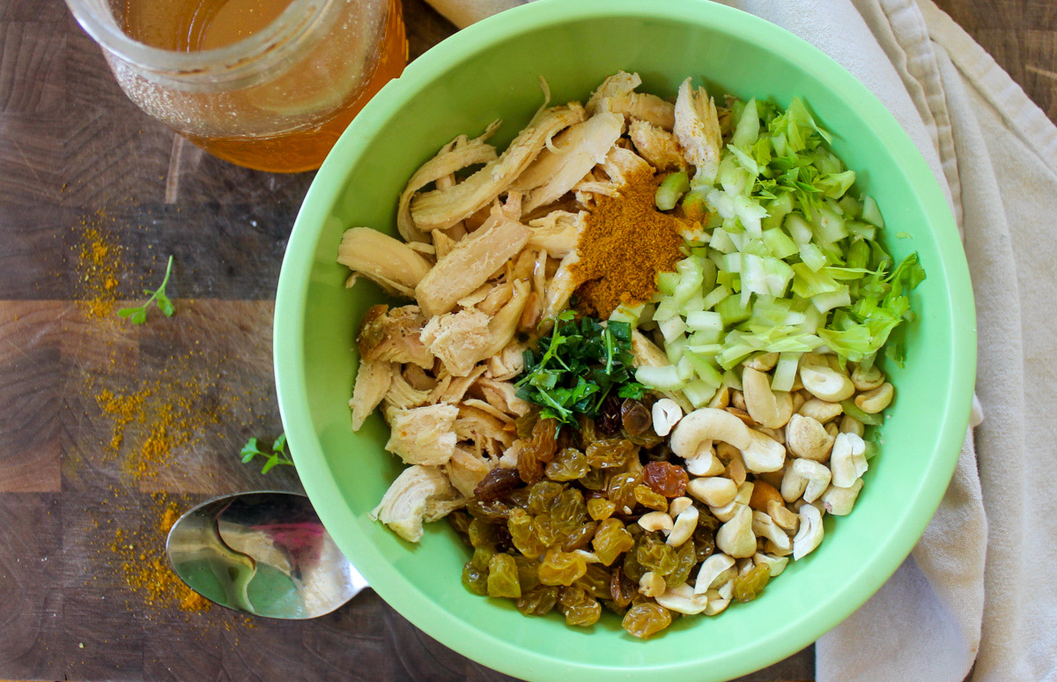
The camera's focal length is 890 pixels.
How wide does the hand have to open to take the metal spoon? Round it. 2 inches.
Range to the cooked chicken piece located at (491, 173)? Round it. 12 inches.
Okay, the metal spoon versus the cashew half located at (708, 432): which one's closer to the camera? The cashew half.
